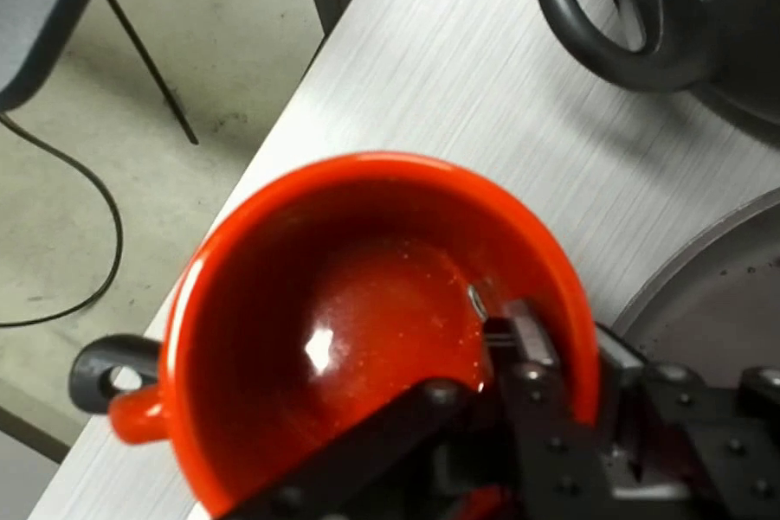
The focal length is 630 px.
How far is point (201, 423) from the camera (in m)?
0.144
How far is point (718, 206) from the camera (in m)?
0.323
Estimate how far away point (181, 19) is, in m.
1.241
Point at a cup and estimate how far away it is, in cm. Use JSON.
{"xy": [373, 324], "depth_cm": 20.5}
